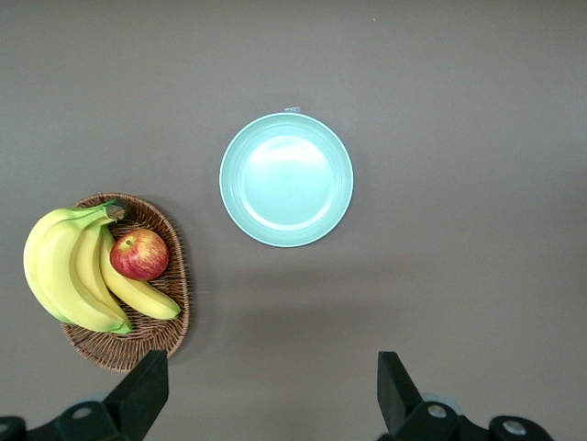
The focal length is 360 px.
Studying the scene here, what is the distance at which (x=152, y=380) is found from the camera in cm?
13.5

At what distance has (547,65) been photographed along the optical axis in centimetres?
52.7

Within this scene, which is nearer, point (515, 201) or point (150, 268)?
point (150, 268)

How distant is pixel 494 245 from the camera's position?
554 millimetres

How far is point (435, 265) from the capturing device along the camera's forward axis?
1.832ft

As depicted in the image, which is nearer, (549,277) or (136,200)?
(136,200)

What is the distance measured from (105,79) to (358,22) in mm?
393

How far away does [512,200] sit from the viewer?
0.547 m

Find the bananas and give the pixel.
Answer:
(71, 271)

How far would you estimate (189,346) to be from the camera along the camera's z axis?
0.578 meters

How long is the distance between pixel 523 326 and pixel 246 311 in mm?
445

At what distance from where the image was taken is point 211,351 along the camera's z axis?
578 millimetres

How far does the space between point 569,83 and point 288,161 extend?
0.437 meters

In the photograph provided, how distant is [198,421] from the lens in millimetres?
591

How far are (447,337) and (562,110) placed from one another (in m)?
0.390

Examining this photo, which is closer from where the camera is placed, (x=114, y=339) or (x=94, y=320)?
(x=94, y=320)

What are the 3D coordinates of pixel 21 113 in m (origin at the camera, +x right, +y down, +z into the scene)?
(-0.427, -0.172, 0.547)

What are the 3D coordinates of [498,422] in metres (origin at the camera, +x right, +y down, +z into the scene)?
(0.057, 0.055, 0.099)
